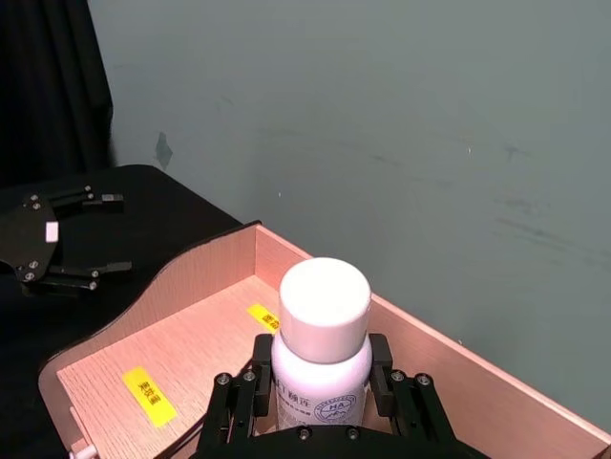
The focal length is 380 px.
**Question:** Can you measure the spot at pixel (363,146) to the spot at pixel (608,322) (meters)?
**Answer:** Roughly 0.265 meters.

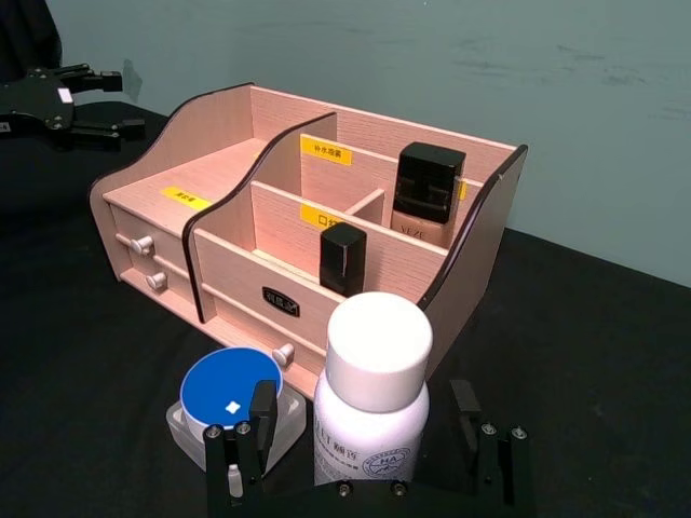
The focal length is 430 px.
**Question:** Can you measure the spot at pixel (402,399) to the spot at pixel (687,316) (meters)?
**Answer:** Roughly 0.356 meters.

